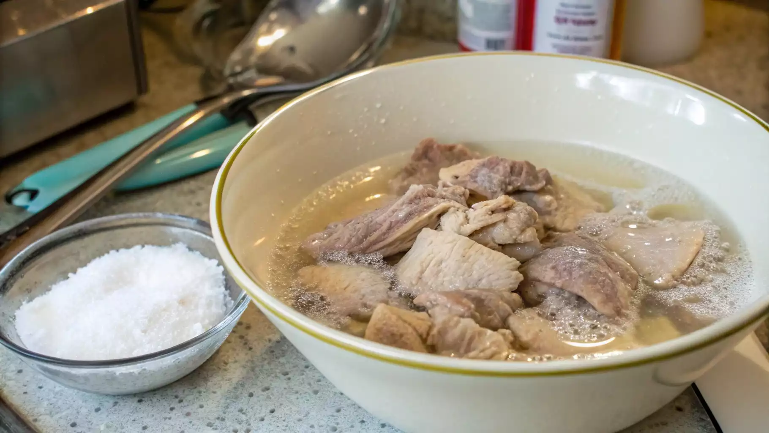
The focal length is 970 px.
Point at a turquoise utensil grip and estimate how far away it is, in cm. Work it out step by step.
Position in the image: (102, 157)
Endpoints: (12, 199), (220, 114)
Size in the image = √((220 - 12)² + (199 - 114)²) = 225 px
Actual size ≈ 11.2 cm
Distance = focal length · actual size / size in the image = 970 · 11.2 / 225 = 48.3 cm
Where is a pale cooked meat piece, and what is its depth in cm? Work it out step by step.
Position in the image: (388, 223)
Endpoints: (308, 252), (467, 194)
Size in the image = √((467 - 308)² + (252 - 194)²) = 169 px
Actual size ≈ 6.9 cm
Distance = focal length · actual size / size in the image = 970 · 6.9 / 169 = 39.6 cm
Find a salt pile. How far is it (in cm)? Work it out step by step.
Position in the image: (126, 305)
Endpoints: (17, 331), (223, 280)
Size in the image = √((223 - 17)² + (331 - 280)²) = 212 px
Actual size ≈ 8.6 cm
Distance = focal length · actual size / size in the image = 970 · 8.6 / 212 = 39.3 cm
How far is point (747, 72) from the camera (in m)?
0.587
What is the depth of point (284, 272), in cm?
38.9
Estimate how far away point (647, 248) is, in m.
0.390
